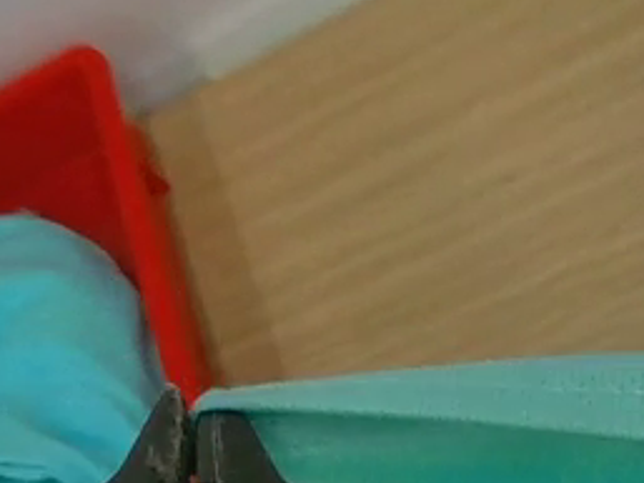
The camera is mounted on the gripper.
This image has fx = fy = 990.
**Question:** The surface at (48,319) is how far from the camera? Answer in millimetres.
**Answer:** 497 millimetres

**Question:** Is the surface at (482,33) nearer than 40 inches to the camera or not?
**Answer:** yes

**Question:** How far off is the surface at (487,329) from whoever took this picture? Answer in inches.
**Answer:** 19.8 inches

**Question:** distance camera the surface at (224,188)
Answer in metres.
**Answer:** 0.585 metres

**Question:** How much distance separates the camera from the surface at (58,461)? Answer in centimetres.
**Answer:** 44.3 centimetres

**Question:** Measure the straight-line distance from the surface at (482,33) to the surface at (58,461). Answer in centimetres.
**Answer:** 32.4 centimetres

